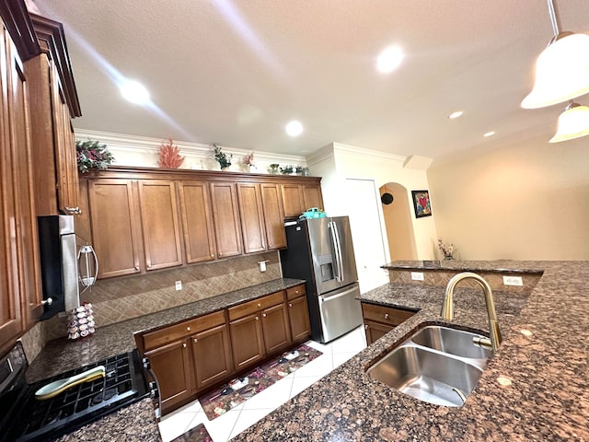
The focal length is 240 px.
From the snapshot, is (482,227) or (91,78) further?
(482,227)

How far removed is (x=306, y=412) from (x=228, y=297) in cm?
231

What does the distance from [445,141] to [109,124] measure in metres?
5.04

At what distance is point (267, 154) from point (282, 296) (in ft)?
7.14

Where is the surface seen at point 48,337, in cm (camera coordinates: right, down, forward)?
(-216, 102, 207)

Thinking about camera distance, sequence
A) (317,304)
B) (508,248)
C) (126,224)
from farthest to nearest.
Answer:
(508,248)
(317,304)
(126,224)

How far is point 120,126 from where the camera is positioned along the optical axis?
7.95 ft

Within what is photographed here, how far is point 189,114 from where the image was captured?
237 centimetres

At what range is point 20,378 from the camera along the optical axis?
49.7 inches

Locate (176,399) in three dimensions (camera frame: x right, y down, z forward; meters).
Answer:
(-1.10, 1.66, 2.20)

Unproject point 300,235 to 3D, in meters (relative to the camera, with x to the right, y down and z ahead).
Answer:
(0.08, 0.20, 3.25)

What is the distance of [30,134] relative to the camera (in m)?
0.92

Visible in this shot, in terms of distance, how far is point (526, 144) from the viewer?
4.46m

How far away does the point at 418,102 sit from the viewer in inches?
108

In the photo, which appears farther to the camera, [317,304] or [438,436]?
[317,304]

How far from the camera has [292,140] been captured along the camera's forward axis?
335 cm

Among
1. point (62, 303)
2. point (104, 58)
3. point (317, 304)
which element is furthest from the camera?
point (317, 304)

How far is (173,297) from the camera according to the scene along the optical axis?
2.73 metres

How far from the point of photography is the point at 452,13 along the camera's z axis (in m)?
1.57

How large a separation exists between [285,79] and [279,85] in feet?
0.29

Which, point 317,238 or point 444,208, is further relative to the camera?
point 444,208

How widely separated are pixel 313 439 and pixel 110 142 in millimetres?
3158

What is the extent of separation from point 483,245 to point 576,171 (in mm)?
1884
